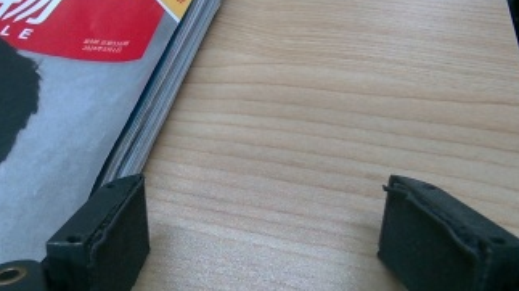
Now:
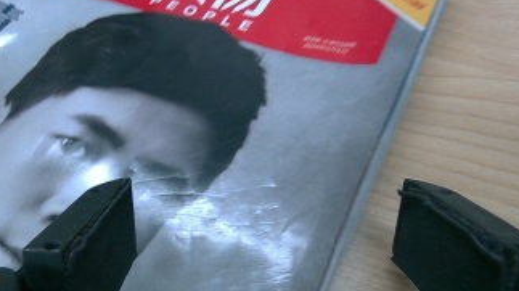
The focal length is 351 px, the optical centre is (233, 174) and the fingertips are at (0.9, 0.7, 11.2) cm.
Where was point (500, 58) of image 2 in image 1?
[273, 45]
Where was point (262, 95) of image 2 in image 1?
[34, 103]
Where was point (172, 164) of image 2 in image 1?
out of view
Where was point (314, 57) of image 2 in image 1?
[90, 58]
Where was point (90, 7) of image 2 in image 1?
out of view
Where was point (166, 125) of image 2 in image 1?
out of view
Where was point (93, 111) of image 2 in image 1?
out of view
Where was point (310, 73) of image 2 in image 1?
[85, 75]
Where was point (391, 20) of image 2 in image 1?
[159, 16]
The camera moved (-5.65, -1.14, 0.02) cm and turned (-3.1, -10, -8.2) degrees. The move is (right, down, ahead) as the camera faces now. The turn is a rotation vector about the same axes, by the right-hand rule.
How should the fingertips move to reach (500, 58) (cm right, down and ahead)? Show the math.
Match in image 1: (273, 45)
Lens distortion: small
Without the rotation = (273, 45) rotated by (3.1, 10, 8.2) degrees = (359, 29)
Disparity in x = 359 − 500 = -141 px
Pixels from centre = 359 − 233 = 126 px
Depth = (focal length × move right − pixels from centre × move ahead) ÷ disparity = (351 × (-5.65) − 126 × 0.02) ÷ (-141) = (-1983.15 − 2.52) ÷ (-141) = -1985.67 ÷ (-141) = 14.1 cm
Right of the camera ≈ 10.9 cm
Down from the camera ≈ -4.7 cm
From the fingertips = (right, down, depth) − fingertips = (10.9, -4.7, 14.1) − (0.9, 0.7, 11.2) = (10.0, -5.4, 2.9) cm
Would closing now pinch that exact spot? no
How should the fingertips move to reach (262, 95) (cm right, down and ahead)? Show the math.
Match in image 1: (34, 103)
Lens distortion: small
Without the rotation = (34, 103) rotated by (3.1, 10, 8.2) degrees = (118, 67)
Disparity in x = 118 − 262 = -144 px
Pixels from centre = 118 − 233 = -115 px
Depth = (focal length × move right − pixels from centre × move ahead) ÷ disparity = (351 × (-5.65) − (-115) × 0.02) ÷ (-144) = (-1983.15 − (-2.3)) ÷ (-144) = -1980.85 ÷ (-144) = 13.8 cm
Right of the camera = (x − centre x) × depth ÷ focal length = (262 − 233) × 13.8 ÷ 351 = 1.1 cm
Down from the camera = (y − centre y) × depth ÷ focal length = (95 − 174) × 13.8 ÷ 351 = -3.1 cm
From the fingertips = (right, down, depth) − fingertips = (1.1, -3.1, 13.8) − (0.9, 0.7, 11.2) = (0.2, -3.8, 2.6) cm
Would closing now pinch that exact spot? no
